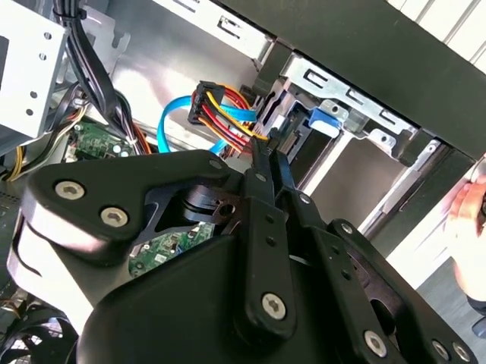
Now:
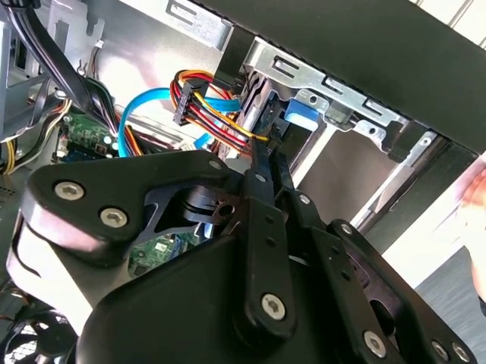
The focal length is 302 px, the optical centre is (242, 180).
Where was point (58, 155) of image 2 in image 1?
[67, 161]
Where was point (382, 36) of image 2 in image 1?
[399, 56]
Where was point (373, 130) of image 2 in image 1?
[384, 138]
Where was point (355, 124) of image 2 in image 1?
[367, 134]
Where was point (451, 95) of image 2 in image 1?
[454, 108]
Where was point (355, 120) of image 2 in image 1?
[367, 130]
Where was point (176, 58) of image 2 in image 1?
[188, 73]
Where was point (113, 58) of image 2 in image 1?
[127, 70]
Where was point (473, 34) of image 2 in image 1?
hidden
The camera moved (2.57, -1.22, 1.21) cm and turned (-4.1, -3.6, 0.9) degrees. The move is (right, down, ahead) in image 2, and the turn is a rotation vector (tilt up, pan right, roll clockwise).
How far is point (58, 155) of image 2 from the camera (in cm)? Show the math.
In image 1: (67, 161)
Lens distortion: small
Without the rotation = (67, 161) rotated by (4.1, 3.6, -0.9) degrees = (90, 143)
Disparity in x = 90 - 58 = 32 px
Pixels from centre = 90 - 242 = -152 px
Depth = (focal length · move right - pixels from centre · move ahead) / disparity = (302 · 2.57 - (-152) · 1.21) / 32 = (776.14 - (-183.92)) / 32 = 960.06 / 32 = 30.0 cm
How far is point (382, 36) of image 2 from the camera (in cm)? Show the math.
In image 1: (399, 56)
Lens distortion: small
Without the rotation = (399, 56) rotated by (4.1, 3.6, -0.9) degrees = (428, 22)
Disparity in x = 428 - 382 = 46 px
Pixels from centre = 428 - 242 = 186 px
Depth = (focal length · move right - pixels from centre · move ahead) / disparity = (302 · 2.57 - 186 · 1.21) / 46 = (776.14 - 225.06) / 46 = 551.08 / 46 = 12.0 cm
